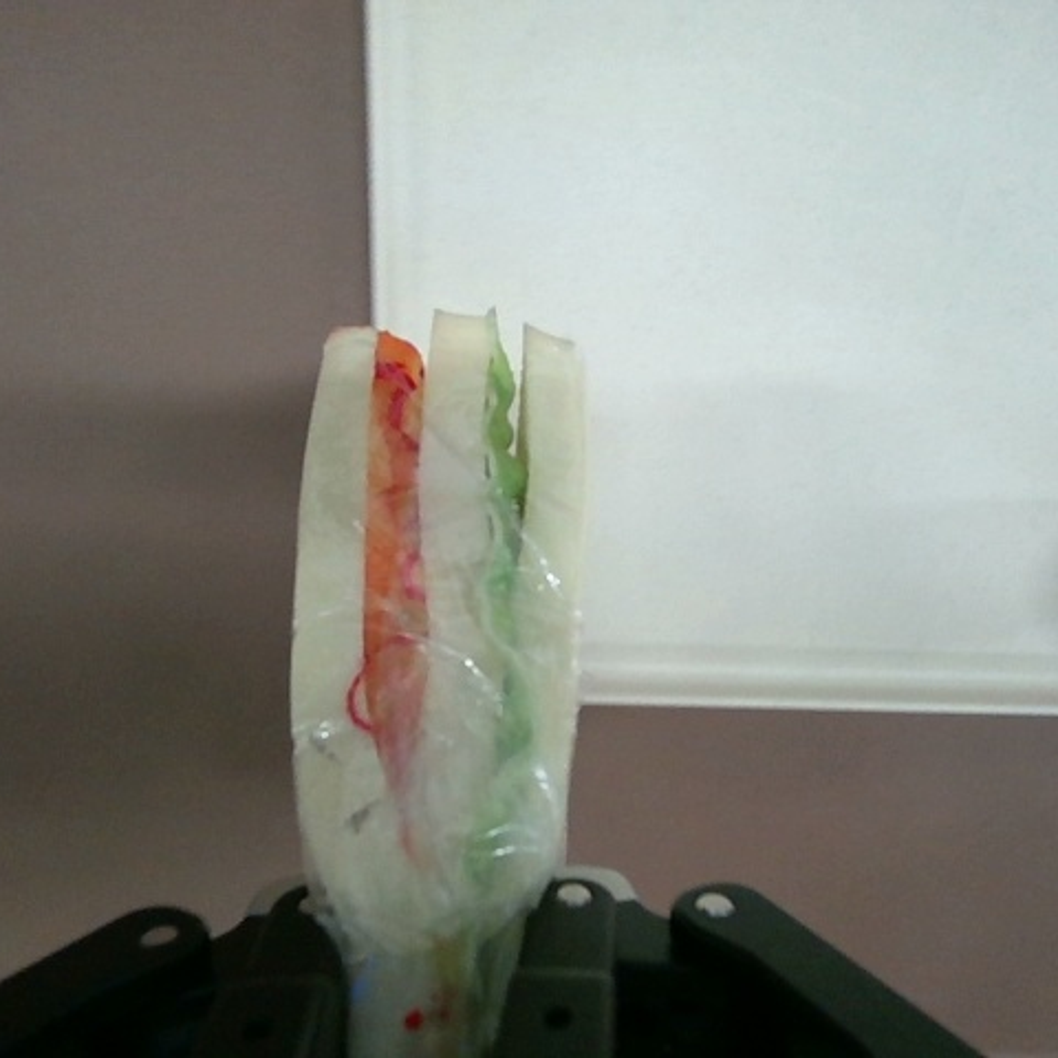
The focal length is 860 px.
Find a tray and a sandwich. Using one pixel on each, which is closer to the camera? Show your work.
Tray: pixel (851, 331), depth: about 28.8 cm
Sandwich: pixel (437, 640), depth: about 12.1 cm
Comparison: 12.1 < 28.8
Answer: sandwich
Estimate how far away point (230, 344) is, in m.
0.290
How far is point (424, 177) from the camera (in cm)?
27.4
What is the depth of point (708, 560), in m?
0.309
